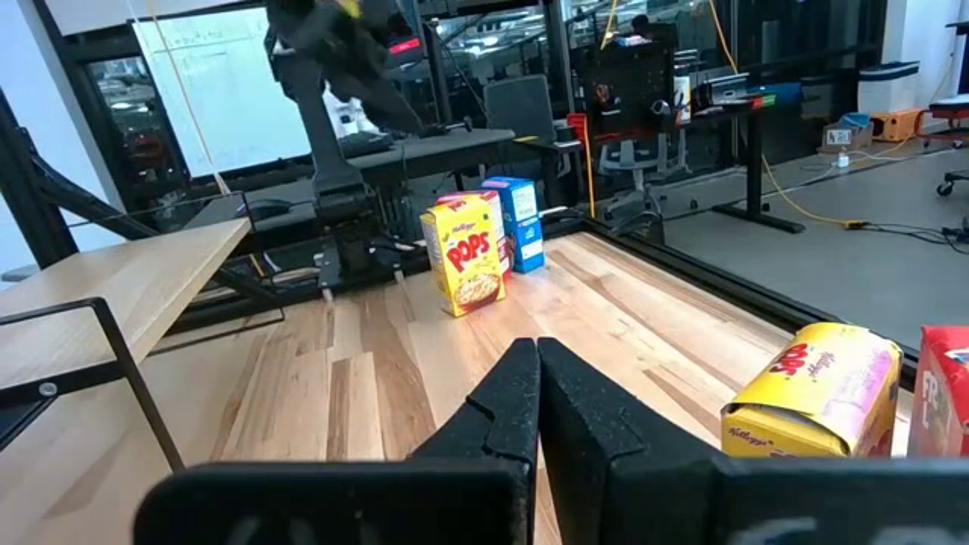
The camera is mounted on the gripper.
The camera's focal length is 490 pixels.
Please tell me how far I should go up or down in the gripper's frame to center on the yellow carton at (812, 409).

Down: 4.6 centimeters

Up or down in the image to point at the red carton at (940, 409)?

down

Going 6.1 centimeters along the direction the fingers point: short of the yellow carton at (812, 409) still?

No

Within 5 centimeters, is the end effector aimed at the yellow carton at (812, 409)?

No

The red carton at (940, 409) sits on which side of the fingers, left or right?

right

